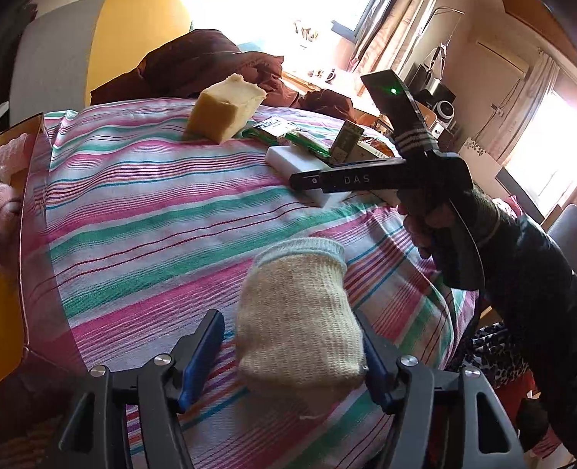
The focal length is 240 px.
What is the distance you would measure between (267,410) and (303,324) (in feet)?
0.178

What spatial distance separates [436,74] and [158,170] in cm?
212.3

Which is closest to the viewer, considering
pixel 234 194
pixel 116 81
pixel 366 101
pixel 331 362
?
pixel 331 362

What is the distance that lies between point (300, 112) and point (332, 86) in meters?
0.973

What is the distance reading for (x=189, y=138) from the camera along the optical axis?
0.259 meters

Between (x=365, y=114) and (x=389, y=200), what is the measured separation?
1038 millimetres

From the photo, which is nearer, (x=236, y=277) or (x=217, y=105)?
(x=236, y=277)

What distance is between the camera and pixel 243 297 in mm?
114

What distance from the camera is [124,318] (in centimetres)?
9.9

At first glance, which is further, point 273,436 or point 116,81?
point 116,81

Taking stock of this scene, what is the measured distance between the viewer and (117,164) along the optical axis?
0.569ft

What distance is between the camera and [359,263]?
20.1 cm

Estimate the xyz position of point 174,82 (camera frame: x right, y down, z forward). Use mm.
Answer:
(-212, -292, 340)

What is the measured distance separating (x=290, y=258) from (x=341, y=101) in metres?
0.662

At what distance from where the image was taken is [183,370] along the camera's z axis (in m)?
0.065

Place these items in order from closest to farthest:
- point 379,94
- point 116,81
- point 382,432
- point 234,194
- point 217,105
point 382,432 → point 379,94 → point 234,194 → point 217,105 → point 116,81

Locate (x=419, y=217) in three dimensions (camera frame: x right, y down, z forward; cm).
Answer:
(11.9, -1.7, 19.1)

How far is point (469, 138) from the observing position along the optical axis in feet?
6.622

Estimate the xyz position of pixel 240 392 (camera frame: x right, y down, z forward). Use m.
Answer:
(-0.024, 0.079, 0.098)

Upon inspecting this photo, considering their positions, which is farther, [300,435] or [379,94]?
[379,94]

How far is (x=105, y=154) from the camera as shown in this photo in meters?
0.180

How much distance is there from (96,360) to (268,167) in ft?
0.816

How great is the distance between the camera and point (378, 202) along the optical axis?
314mm
